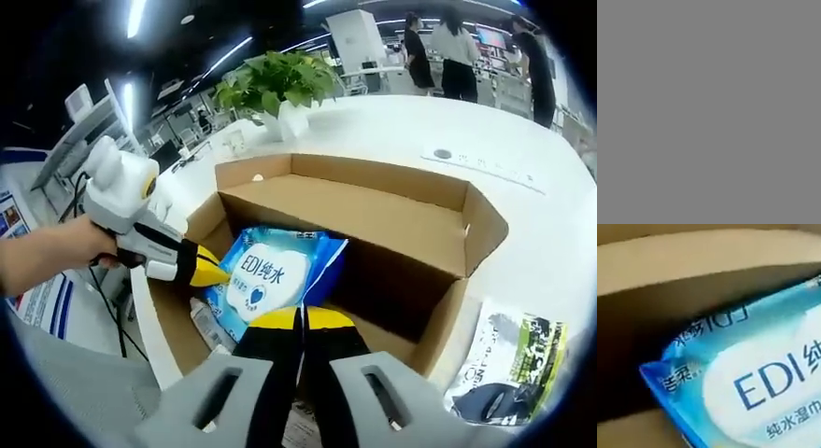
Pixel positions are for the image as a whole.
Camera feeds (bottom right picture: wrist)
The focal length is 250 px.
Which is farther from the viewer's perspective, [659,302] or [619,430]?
[619,430]

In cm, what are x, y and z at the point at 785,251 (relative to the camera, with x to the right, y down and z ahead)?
(5.1, -5.7, 15.1)

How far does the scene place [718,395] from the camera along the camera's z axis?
11.9 cm

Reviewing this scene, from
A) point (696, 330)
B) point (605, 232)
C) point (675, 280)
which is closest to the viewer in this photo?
point (675, 280)

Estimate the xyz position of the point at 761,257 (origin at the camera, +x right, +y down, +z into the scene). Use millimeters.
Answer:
(30, -46, 133)

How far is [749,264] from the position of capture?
119 mm

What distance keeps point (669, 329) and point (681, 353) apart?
0.016 meters

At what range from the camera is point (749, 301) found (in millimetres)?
134

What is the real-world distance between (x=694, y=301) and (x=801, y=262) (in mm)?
66

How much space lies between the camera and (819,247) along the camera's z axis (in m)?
0.176

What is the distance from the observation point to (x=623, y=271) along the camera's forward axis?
0.389ft

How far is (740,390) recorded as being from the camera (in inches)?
4.68

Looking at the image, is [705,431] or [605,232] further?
[605,232]

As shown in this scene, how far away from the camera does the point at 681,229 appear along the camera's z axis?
237 mm

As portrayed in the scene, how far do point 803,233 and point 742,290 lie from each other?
0.181 metres

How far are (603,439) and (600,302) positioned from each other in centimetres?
9.4

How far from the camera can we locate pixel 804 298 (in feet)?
0.447
